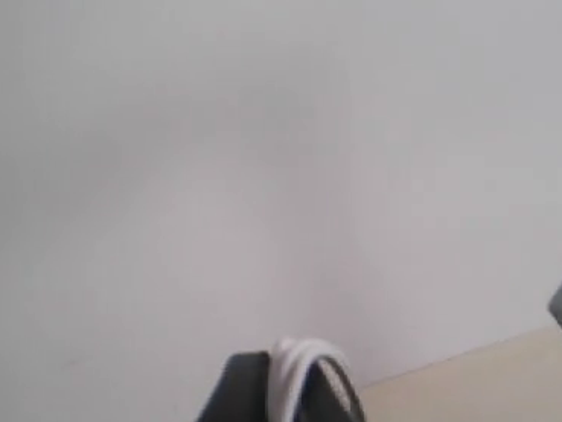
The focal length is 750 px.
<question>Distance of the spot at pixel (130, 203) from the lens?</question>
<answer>Around 584 millimeters.</answer>
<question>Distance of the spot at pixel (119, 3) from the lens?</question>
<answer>Around 528 millimeters.</answer>
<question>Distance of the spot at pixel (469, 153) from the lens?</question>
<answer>Around 702 millimeters.</answer>
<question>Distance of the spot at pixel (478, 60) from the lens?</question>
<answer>Around 668 millimeters.</answer>
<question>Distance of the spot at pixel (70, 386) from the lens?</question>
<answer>Around 624 millimeters.</answer>
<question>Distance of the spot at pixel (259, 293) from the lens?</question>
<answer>Around 665 millimeters.</answer>
